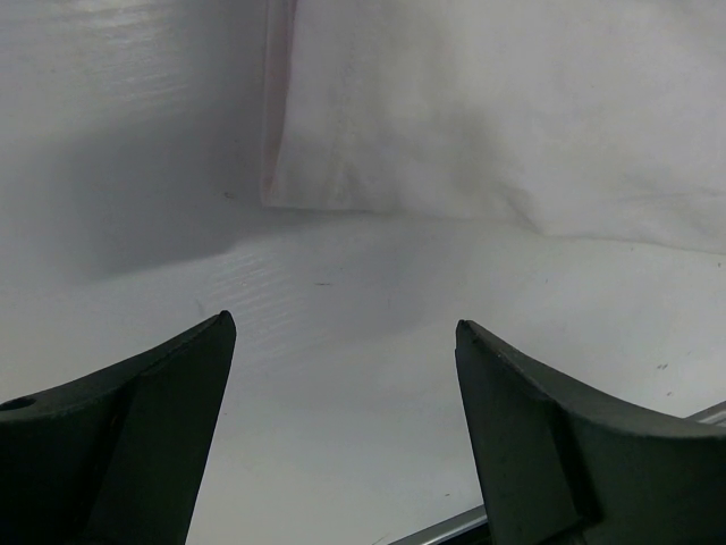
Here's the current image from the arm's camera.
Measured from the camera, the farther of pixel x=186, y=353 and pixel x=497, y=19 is pixel x=497, y=19.
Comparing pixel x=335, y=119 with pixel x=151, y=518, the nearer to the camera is pixel x=151, y=518.
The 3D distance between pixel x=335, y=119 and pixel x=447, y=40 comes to 5 cm.
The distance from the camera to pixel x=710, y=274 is 27 cm.
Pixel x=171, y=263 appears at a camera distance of 17 cm.
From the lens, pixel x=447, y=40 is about 16 cm away.
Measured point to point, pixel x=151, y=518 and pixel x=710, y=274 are 32 cm apart.
